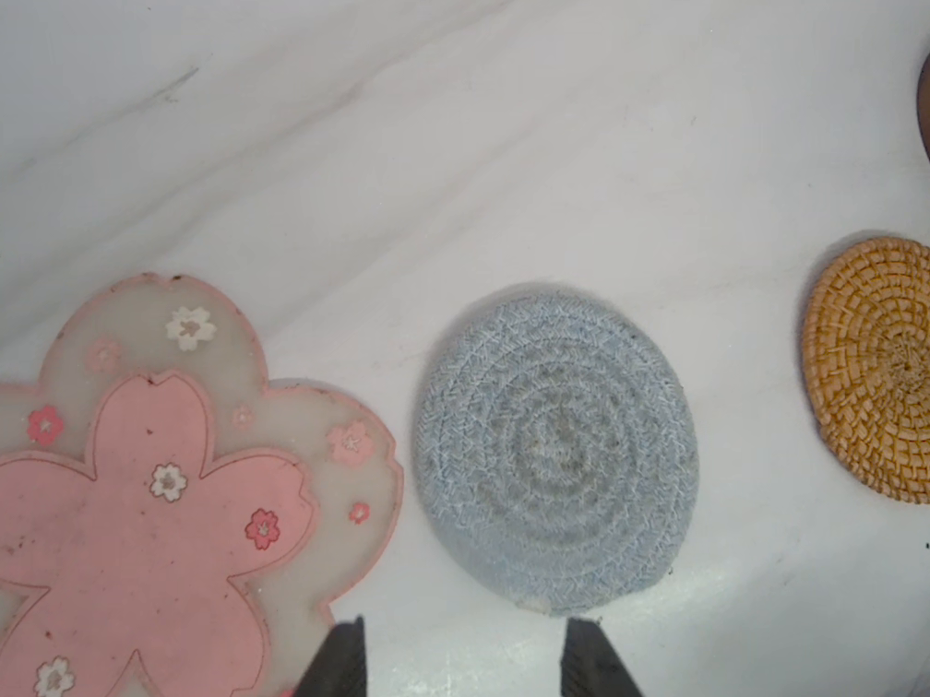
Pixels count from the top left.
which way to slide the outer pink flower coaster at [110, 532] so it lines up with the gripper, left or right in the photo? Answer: right
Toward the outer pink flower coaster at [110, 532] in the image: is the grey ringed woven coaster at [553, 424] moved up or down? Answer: down
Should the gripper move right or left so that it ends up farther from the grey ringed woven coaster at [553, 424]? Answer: left
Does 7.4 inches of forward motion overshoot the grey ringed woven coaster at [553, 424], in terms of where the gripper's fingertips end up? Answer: Yep
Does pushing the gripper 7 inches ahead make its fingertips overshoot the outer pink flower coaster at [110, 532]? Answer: Yep
